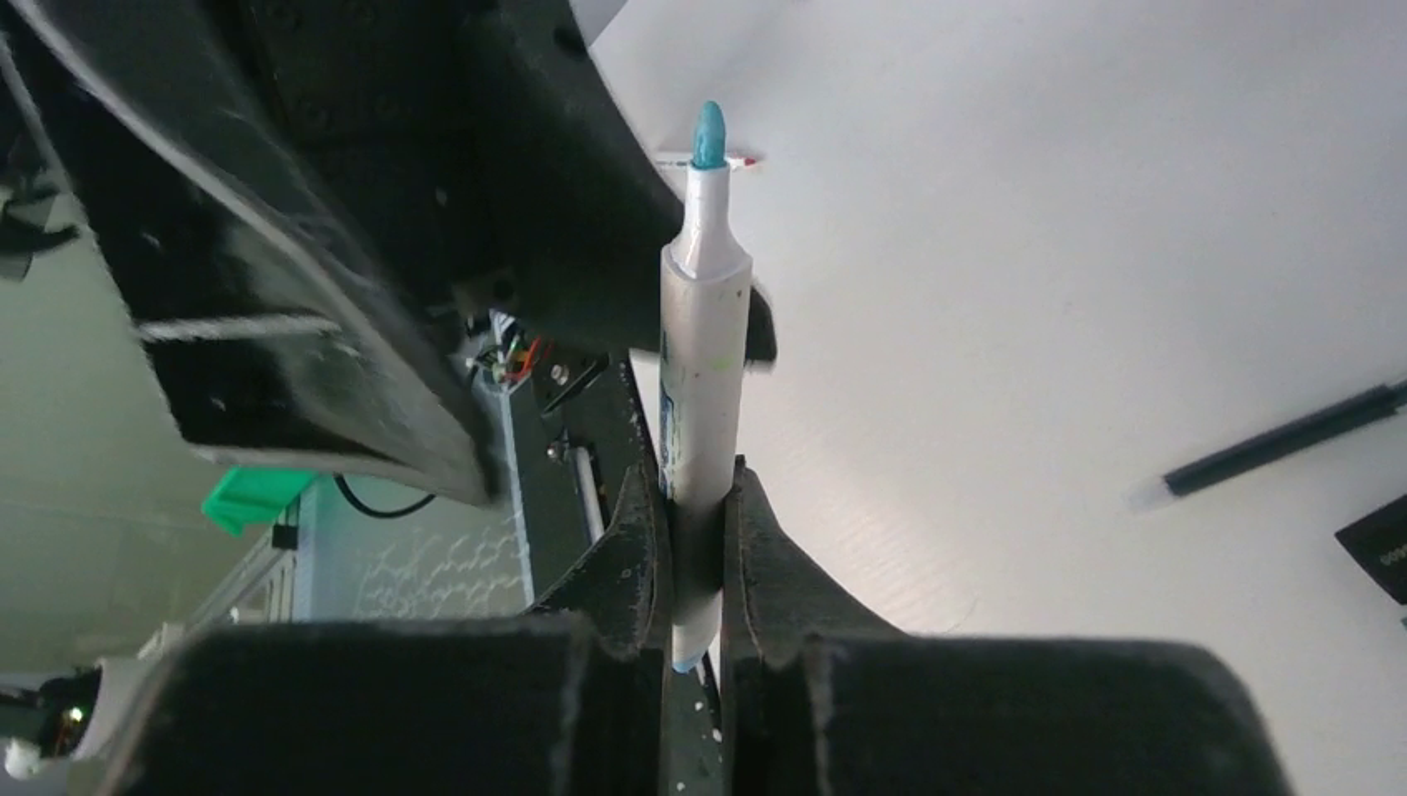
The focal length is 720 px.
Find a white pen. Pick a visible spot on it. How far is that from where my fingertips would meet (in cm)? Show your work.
Where the fingertips would meet: at (701, 479), depth ≈ 14.9 cm
White pen: at (705, 264), depth ≈ 9.3 cm
Ahead = object depth - fingertip depth = 9.3 - 14.9 = -5.6 cm
Right of the fingertips ≈ 0.1 cm
Down from the fingertips ≈ -3.4 cm
Total distance = sqrt(ahead^2 + right^2 + down^2) = sqrt((-5.6)^2 + 0.1^2 + (-3.4)^2) = 6.6 cm
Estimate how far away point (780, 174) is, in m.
0.43
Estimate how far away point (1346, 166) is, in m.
0.24
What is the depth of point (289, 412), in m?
0.12
